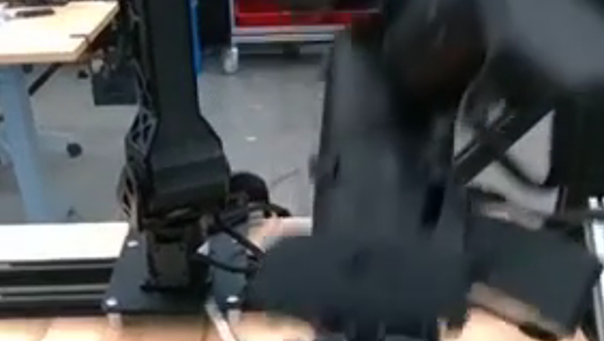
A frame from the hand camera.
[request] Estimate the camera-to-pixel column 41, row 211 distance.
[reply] 243.1cm.
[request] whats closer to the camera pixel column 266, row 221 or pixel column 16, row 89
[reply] Pixel column 266, row 221.
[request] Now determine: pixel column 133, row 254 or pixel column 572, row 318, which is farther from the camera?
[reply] Pixel column 133, row 254.
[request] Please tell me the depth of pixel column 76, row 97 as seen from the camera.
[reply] 384.2cm.
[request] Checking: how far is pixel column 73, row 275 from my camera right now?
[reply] 66.7cm.
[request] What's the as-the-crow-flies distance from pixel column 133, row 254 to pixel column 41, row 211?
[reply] 190.2cm.
